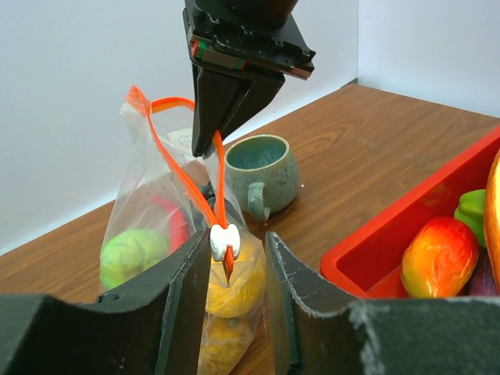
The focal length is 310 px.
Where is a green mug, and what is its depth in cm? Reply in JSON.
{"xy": [262, 177], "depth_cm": 38.6}
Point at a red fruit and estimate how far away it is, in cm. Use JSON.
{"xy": [440, 258], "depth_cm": 26.8}
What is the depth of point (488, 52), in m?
0.53
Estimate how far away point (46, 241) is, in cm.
49.3
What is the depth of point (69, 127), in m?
0.48
